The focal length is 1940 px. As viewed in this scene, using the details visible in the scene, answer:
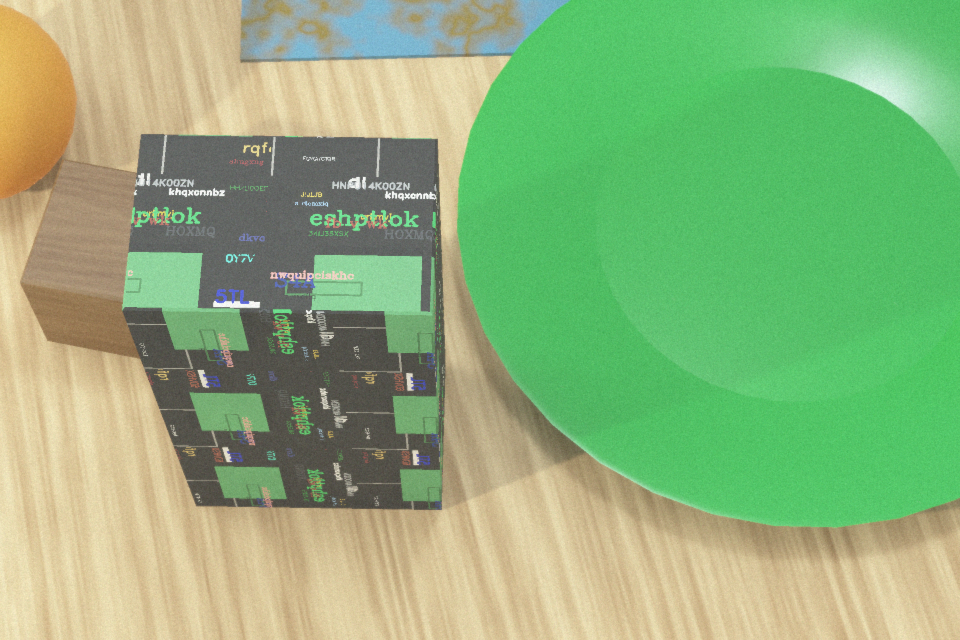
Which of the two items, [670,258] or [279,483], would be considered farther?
[670,258]

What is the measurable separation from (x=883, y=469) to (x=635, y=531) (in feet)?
0.316

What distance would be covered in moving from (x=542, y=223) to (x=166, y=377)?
20.5 centimetres

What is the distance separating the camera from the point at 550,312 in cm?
76.4

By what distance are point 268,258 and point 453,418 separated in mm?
183

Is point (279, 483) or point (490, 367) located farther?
point (490, 367)

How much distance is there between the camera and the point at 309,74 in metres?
0.828

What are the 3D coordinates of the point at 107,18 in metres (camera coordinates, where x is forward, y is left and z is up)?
(0.840, 0.161, 0.130)

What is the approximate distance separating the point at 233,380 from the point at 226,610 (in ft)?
0.422

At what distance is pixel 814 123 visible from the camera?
81.0 cm

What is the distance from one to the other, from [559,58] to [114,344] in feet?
0.717

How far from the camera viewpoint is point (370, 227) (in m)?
0.599

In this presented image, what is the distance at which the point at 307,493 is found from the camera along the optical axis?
0.728m

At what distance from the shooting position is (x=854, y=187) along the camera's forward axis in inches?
31.38

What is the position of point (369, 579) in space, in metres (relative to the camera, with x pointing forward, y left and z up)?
(0.731, 0.042, -0.098)

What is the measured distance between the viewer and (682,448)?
0.738 m

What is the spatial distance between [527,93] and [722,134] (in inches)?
3.27

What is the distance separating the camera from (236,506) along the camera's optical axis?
2.436 feet

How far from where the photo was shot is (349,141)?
61.3 centimetres

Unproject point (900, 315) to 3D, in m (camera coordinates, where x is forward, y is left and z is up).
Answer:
(0.772, -0.167, 0.002)
